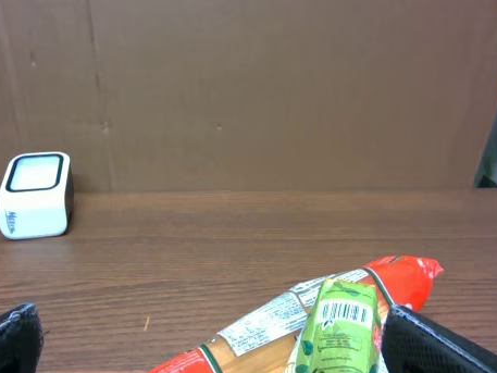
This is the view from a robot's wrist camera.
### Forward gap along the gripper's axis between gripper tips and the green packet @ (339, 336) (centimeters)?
Approximately 9.2 centimeters

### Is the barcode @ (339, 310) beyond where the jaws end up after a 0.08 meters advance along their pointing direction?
Yes

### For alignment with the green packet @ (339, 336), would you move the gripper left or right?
Right

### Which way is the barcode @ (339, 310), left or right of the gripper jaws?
Right

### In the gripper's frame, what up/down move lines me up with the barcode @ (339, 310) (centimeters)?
Down: 9.9 centimeters

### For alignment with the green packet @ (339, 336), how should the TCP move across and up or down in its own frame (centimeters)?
Right: 8.1 centimeters, down: 10.2 centimeters

